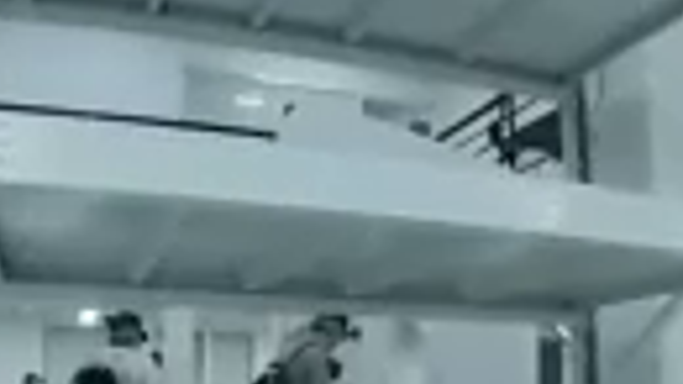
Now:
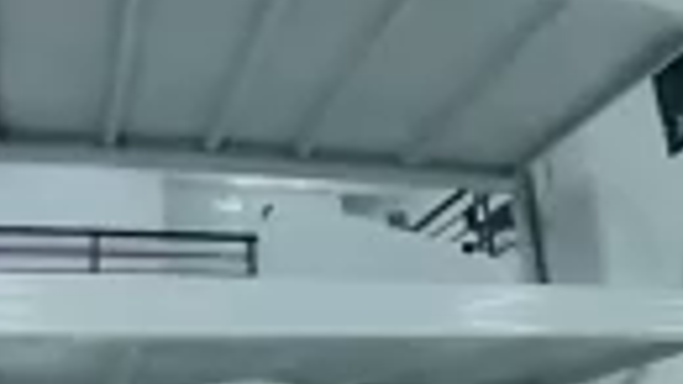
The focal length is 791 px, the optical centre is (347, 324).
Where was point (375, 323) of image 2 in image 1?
[432, 209]
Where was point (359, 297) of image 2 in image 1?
[414, 182]
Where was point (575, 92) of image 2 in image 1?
[642, 3]
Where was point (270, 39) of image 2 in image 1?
out of view
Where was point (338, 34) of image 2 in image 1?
out of view
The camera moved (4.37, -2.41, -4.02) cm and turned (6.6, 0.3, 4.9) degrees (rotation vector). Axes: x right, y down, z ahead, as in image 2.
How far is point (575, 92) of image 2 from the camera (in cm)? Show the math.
In image 1: (642, 3)
Lens distortion: too large to triangulate
Depth ≈ 121.1 cm
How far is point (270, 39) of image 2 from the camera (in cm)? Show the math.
In image 1: out of view, so can't triangulate
Depth ≈ 101.7 cm
